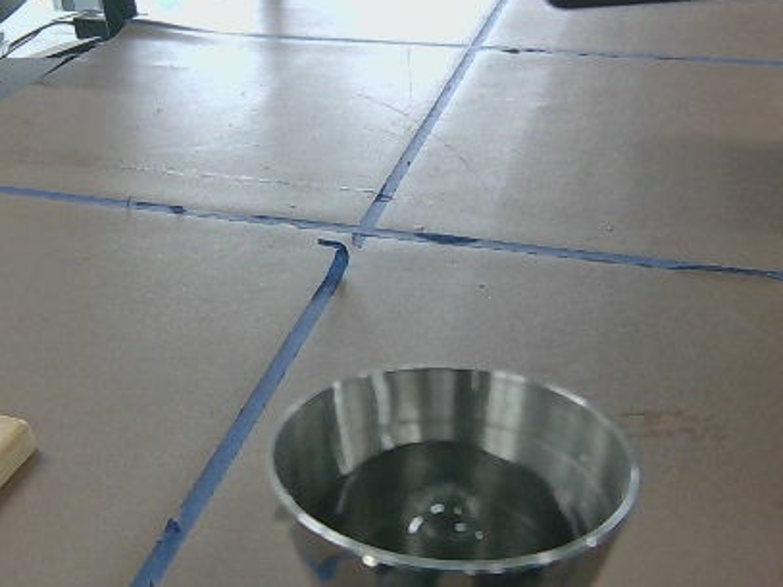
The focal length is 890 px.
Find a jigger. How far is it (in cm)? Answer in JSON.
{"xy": [458, 499], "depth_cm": 13.2}
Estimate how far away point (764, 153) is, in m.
0.672
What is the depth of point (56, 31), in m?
1.291
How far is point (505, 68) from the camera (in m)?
0.858
